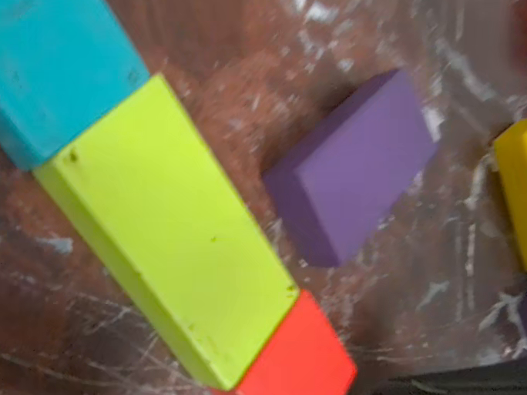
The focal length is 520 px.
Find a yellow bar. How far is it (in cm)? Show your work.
Location: (141, 187)
Edges: (95, 123), (266, 341)
Apparent size = sqrt((266 - 95)**2 + (341 - 123)**2) = 277 px
Actual size ~ 5.9 cm
Depth = focal length * actual size / apparent size = 520 * 5.9 / 277 = 11.1 cm
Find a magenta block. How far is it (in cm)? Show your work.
Location: (346, 171)
Edges: (318, 126), (391, 205)
Apparent size = sqrt((391 - 318)**2 + (205 - 126)**2) = 108 px
Actual size ~ 3.1 cm
Depth = focal length * actual size / apparent size = 520 * 3.1 / 108 = 14.9 cm
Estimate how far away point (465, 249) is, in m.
0.204
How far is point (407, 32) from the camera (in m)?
0.190
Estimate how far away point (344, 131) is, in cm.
14.2
